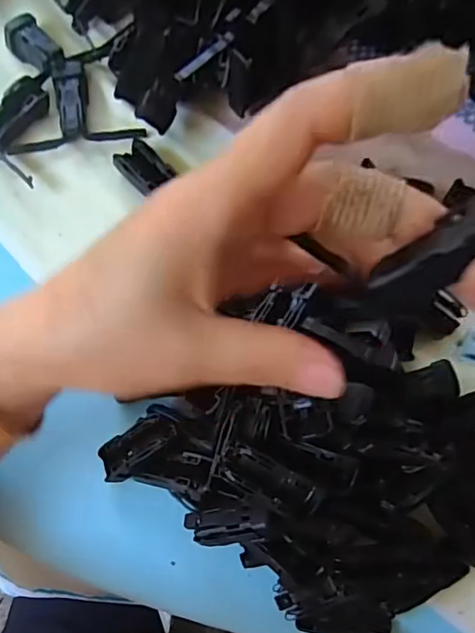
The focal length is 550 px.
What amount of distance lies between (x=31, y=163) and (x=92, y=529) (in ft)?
0.747

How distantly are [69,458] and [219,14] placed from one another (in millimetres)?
241

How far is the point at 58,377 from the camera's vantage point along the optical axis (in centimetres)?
18.6

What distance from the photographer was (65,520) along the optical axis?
284mm

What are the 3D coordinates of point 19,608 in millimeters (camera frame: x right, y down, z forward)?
(-232, 310, 495)

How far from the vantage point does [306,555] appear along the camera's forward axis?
0.825ft

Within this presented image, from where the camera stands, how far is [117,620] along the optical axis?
54.3 centimetres

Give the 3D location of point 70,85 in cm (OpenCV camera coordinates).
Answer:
(-10.5, -12.7, 36.8)

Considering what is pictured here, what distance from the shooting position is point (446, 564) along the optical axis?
0.274 meters

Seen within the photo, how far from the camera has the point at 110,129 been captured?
0.373 metres

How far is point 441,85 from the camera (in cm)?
17.3

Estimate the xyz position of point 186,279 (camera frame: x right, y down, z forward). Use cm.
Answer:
(-1.7, -0.8, 17.5)

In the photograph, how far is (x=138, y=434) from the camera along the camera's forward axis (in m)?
0.281

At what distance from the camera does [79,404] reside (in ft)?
0.978
